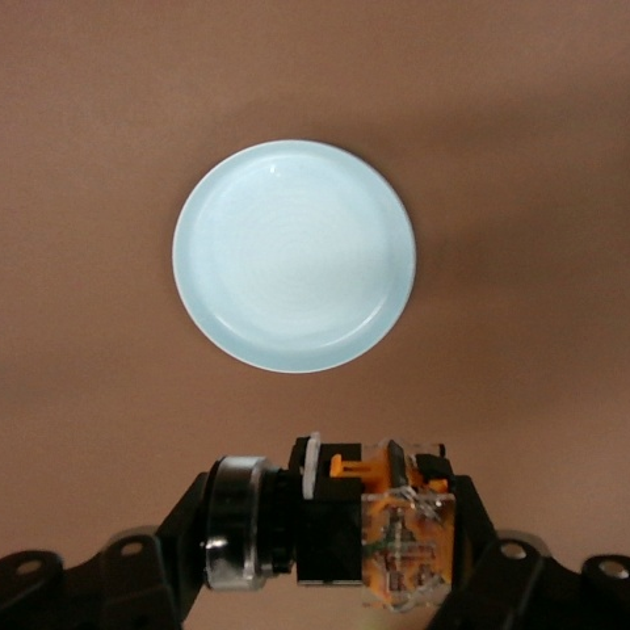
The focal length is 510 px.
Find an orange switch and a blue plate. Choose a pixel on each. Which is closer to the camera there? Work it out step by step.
Orange switch: pixel (366, 532), depth ≈ 12.8 cm
Blue plate: pixel (294, 256), depth ≈ 40.8 cm
Depths: 12.8 < 40.8
Closer: orange switch
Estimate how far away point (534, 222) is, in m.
0.422
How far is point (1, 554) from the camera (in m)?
0.492
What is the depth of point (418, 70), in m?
0.370
